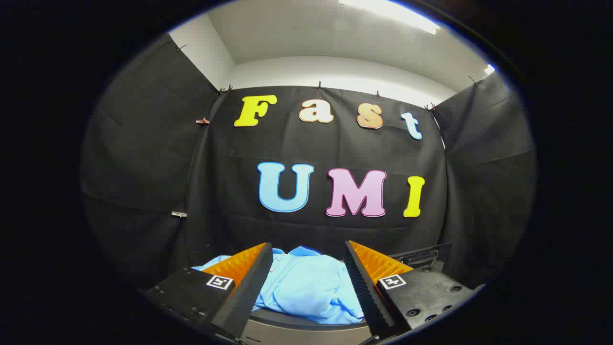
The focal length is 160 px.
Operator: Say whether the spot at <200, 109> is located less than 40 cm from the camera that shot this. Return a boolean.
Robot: False
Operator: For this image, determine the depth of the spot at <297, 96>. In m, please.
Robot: Approximately 1.082 m.
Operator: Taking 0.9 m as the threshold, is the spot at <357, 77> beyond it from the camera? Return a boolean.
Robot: True
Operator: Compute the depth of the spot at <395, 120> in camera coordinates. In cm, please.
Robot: Approximately 104.6 cm.
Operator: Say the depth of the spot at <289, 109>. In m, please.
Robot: Approximately 1.043 m.
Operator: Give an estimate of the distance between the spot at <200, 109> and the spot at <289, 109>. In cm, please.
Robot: Approximately 70.6 cm.
